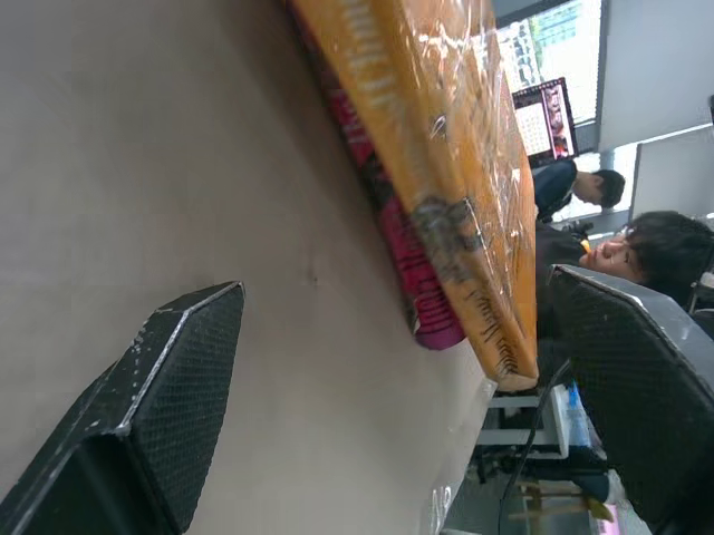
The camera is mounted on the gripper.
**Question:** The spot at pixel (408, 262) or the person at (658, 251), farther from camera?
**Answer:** The person at (658, 251)

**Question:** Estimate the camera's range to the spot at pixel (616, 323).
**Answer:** 3.0 inches

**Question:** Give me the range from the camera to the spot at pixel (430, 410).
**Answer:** 8.8 inches

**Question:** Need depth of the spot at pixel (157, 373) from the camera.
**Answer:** 2.5 inches

